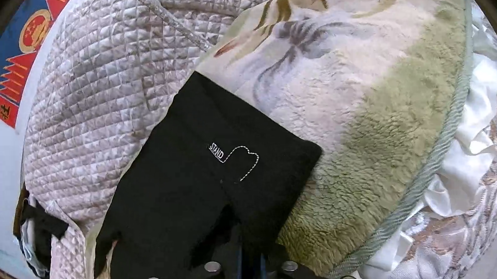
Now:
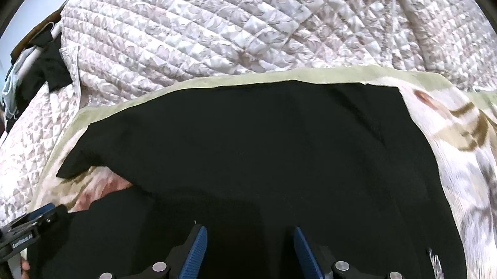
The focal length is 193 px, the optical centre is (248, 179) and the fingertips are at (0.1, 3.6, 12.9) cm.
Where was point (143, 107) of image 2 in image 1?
[112, 204]
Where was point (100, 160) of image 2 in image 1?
[109, 244]
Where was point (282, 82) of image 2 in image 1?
[152, 135]
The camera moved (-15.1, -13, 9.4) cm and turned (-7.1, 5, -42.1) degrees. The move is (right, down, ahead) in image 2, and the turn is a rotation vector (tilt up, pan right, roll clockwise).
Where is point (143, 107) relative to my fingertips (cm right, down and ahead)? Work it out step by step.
Match in image 1: (112, 204)
Lens distortion: too large to triangulate
Depth ≈ 23.9 cm
Right of the camera ≈ -15.6 cm
Down from the camera ≈ -10.7 cm
From the fingertips = (right, down, depth) - fingertips = (-15.6, -10.7, 23.9) - (0.1, 3.6, 12.9) = (-15.7, -14.3, 11.0) cm
If I closed now, would that point be between the fingertips? no
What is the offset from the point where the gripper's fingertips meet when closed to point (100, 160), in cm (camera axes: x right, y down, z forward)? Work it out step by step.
Match in image 1: (109, 244)
Lens distortion: too large to triangulate
Depth ≈ 22.9 cm
Right of the camera ≈ -22.7 cm
Down from the camera ≈ -3.0 cm
From the fingertips = (right, down, depth) - fingertips = (-22.7, -3.0, 22.9) - (0.1, 3.6, 12.9) = (-22.8, -6.6, 10.0) cm
If I closed now, would that point be between the fingertips? no
